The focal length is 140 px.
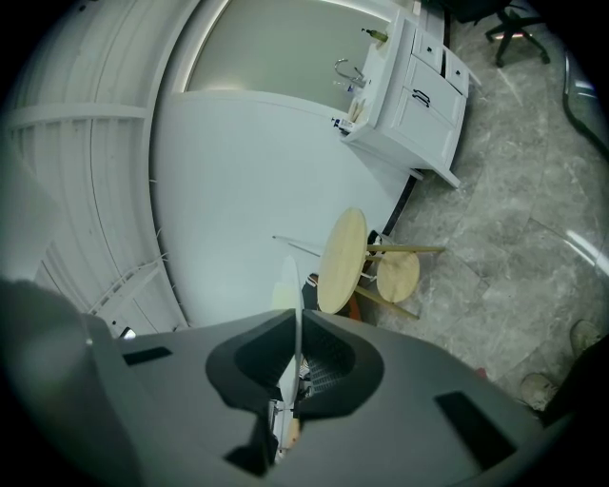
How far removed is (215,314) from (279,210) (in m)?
2.352

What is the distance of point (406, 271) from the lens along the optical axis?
0.741m

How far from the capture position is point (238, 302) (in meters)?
1.994

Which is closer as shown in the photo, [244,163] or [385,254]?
[385,254]

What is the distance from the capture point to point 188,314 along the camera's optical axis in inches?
94.64

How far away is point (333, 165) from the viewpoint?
3.581 ft

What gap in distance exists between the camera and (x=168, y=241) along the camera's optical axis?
5.011 feet

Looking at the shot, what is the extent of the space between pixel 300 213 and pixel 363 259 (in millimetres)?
902

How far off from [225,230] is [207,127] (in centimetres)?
102.0

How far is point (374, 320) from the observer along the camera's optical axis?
120.7 cm

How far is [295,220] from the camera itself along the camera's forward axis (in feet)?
4.387

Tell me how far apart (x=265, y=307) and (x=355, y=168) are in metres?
2.101

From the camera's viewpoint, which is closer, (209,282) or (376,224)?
(376,224)

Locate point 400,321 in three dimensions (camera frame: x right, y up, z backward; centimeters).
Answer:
(76.3, -63.1, -91.8)

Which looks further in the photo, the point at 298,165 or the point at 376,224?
the point at 376,224

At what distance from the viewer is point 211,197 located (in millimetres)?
1251

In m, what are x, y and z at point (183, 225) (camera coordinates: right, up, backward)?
(-1.426, 0.179, -1.414)

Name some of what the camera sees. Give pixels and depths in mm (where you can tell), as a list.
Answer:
- plate (288,277)
- table (343,260): 668 mm
